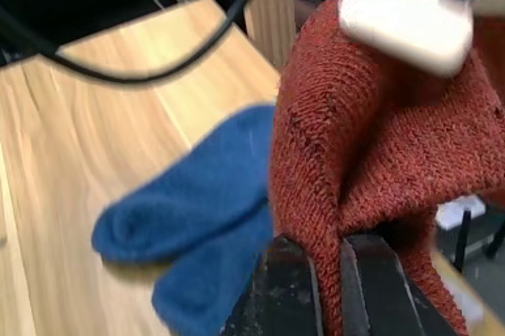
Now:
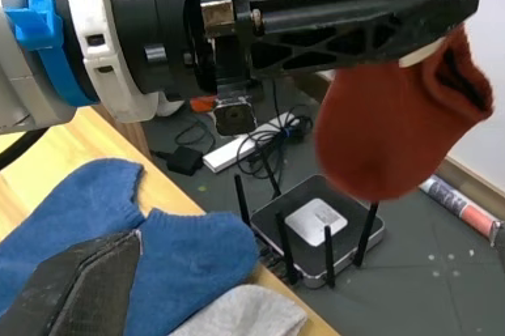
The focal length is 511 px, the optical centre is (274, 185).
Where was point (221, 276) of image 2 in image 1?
hidden
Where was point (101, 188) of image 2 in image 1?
[261, 135]
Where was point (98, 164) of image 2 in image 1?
[260, 108]
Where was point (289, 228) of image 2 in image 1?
hidden
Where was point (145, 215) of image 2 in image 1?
hidden
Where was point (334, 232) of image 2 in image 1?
[473, 216]
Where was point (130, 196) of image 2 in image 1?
hidden
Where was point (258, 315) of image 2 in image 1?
hidden
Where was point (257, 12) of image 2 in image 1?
moved
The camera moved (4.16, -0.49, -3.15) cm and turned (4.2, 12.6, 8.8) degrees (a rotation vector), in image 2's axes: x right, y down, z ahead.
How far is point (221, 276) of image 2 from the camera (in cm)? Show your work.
Match in image 1: hidden, so can't triangulate
Depth ≈ 33.5 cm
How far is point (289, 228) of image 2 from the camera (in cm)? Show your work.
Match in image 1: hidden, so can't triangulate
Depth ≈ 107.1 cm
